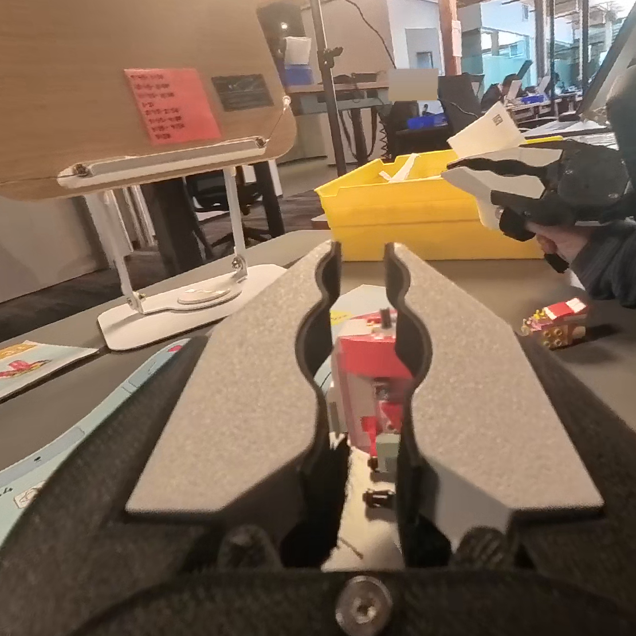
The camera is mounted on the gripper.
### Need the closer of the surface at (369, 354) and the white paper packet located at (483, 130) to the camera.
The surface at (369, 354) is the nearer one.

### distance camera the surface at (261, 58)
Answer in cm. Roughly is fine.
57 centimetres, roughly.

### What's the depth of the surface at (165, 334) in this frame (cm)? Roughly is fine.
Around 48 centimetres.

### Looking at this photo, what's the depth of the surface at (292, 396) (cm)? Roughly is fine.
It's 8 centimetres away.

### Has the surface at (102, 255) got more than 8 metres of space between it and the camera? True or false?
false

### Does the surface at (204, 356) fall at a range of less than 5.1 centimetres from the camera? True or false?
false

